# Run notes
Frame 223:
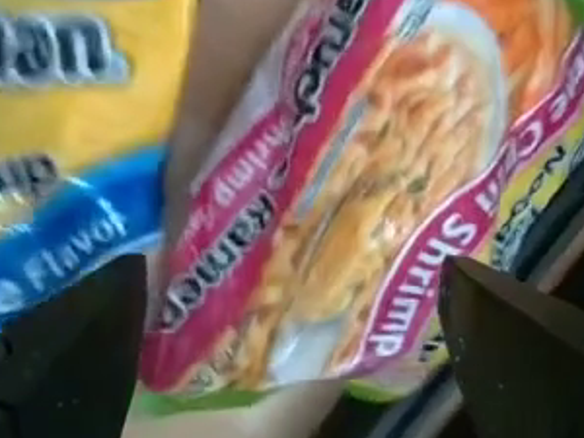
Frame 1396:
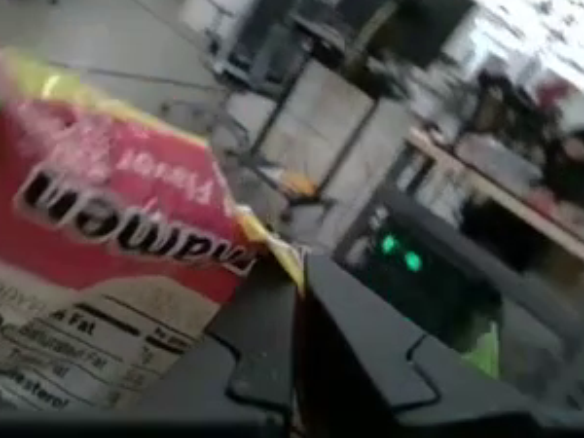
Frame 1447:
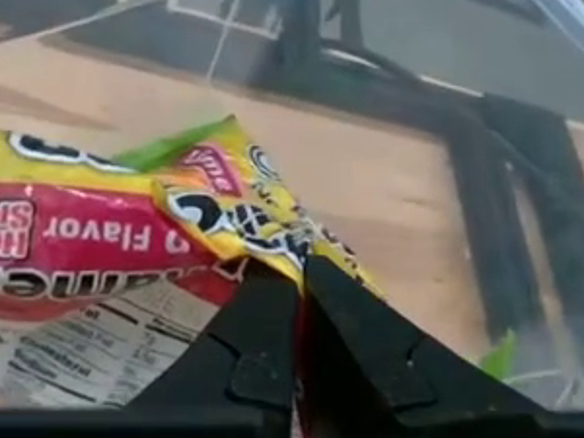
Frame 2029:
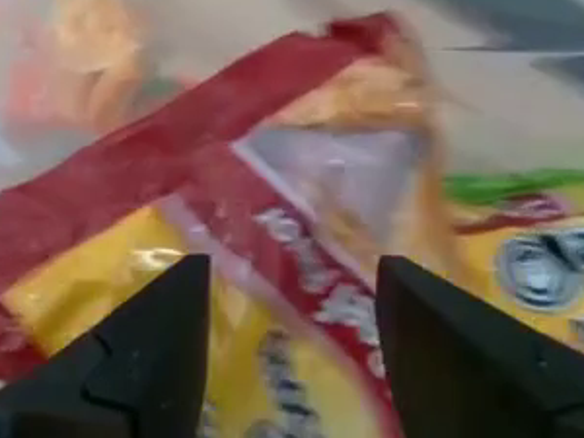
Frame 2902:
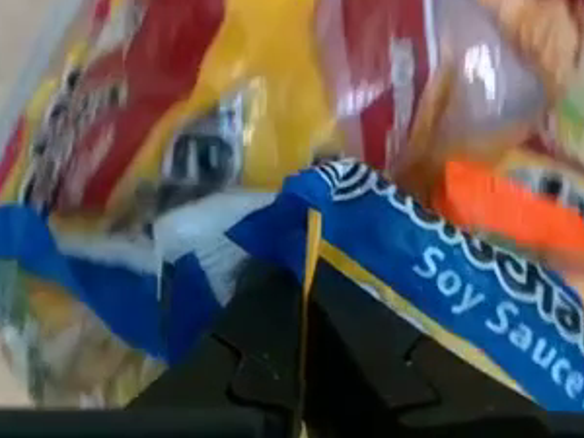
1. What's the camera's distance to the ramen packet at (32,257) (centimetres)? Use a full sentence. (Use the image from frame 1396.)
The range from the camera to the ramen packet at (32,257) is 9.7 cm.
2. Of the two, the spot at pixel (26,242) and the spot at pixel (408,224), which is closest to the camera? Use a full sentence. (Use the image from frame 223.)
Of the spot at pixel (26,242) and the spot at pixel (408,224), the shallower in depth is the spot at pixel (26,242).
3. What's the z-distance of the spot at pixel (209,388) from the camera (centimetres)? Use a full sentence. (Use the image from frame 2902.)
From the lens, the spot at pixel (209,388) is about 6.3 cm away.
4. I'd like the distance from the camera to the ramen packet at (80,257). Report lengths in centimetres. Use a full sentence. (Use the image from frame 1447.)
The range from the camera to the ramen packet at (80,257) is 9.8 cm.
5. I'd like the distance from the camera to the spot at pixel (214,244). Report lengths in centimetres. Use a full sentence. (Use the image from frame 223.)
The spot at pixel (214,244) lies at roughly 14.1 cm from the camera.
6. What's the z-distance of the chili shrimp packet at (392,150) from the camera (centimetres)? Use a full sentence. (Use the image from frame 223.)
The distance from the camera to the chili shrimp packet at (392,150) comes out to 13.4 cm.
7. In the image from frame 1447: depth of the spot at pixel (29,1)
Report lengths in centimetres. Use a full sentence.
The distance from the camera to the spot at pixel (29,1) comes out to 29.3 cm.
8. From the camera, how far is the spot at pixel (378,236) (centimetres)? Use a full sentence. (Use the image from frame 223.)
In camera coordinates, the spot at pixel (378,236) has a depth of 14.5 cm.
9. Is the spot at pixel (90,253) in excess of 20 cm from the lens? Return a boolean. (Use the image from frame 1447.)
false
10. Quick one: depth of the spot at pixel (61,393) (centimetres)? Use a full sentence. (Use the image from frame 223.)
The camera sees the spot at pixel (61,393) at a depth of 6.8 cm.
